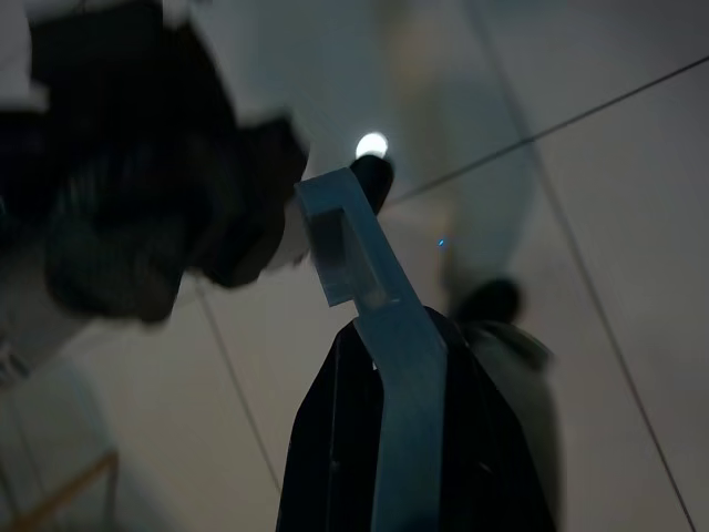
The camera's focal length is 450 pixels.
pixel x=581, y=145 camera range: 604 millimetres.
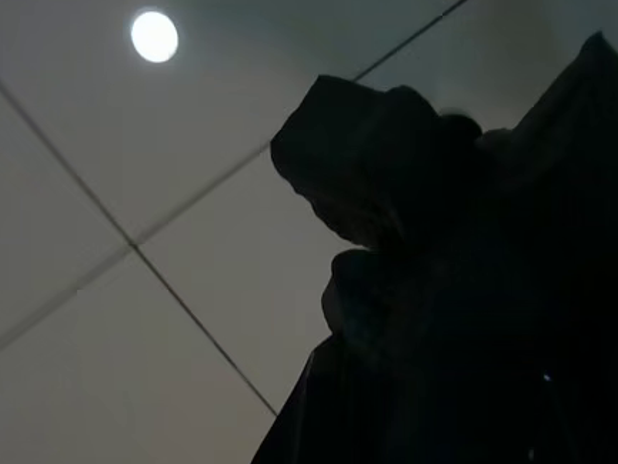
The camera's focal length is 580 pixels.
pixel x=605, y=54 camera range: 85 millimetres.
